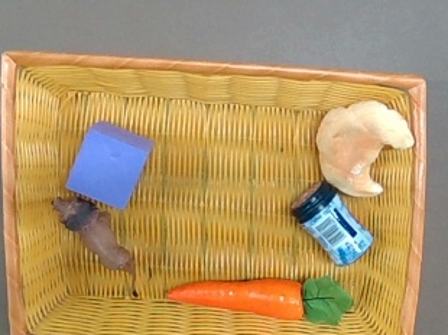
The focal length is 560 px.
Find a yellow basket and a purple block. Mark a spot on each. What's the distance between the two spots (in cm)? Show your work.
Yellow basket: at (233, 129), depth ≈ 57.8 cm
Purple block: at (110, 159), depth ≈ 51.9 cm
Gap across the image ≈ 11.7 cm
Depth gap = 57.8 - 51.9 = 5.9 cm
Straight-line distance = √(gap across the image² + depth gap²) = √(11.7² + 5.9²) = 13.1 cm
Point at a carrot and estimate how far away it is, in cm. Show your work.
Position in the image: (265, 296)
Edges: (181, 284), (302, 301)
Size in pixels = √((302 - 181)² + (301 - 284)²) = 122 px
Physical size ≈ 12.9 cm
Depth = focal length × physical size / size in pixels = 560 × 12.9 / 122 = 59.2 cm
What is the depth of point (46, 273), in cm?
56.7
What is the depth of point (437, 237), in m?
0.59
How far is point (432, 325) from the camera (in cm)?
60.4
